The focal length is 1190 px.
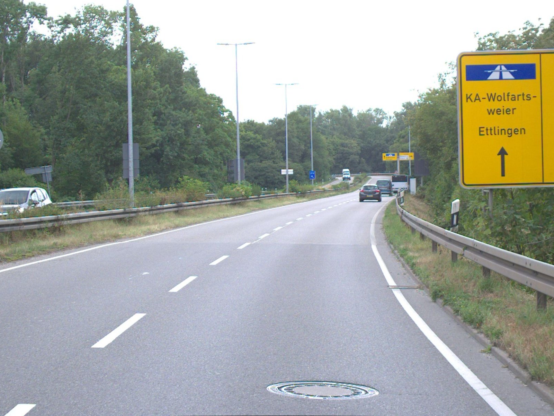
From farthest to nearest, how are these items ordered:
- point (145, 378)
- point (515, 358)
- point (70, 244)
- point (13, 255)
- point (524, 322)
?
point (70, 244)
point (13, 255)
point (524, 322)
point (515, 358)
point (145, 378)

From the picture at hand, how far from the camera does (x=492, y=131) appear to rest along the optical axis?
64.9 feet

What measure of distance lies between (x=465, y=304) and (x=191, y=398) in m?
6.26

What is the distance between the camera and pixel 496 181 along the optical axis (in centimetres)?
1979

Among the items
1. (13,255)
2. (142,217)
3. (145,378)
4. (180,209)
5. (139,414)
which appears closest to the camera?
(139,414)

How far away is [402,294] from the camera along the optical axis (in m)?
17.9

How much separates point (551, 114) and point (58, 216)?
16.3 meters

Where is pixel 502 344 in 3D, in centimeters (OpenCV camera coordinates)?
(216, 130, 1137)

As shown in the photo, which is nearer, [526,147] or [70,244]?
[526,147]

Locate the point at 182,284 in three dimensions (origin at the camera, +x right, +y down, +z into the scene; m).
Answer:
(-1.51, 1.20, 18.91)

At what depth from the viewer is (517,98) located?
19743mm

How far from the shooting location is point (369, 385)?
957 centimetres

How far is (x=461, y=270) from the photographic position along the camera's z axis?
19495 millimetres

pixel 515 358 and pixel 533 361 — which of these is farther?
pixel 515 358

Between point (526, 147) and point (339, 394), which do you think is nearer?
point (339, 394)

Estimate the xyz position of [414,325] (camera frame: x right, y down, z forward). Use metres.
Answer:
(1.61, 1.36, 13.95)

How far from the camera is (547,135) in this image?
19724 millimetres

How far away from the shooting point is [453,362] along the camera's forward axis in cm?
1086

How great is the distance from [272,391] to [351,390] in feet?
2.08

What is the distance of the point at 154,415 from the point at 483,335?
17.5 ft

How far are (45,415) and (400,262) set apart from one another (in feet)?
57.9

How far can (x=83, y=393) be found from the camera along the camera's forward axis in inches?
352

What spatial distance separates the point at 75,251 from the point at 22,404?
1885cm
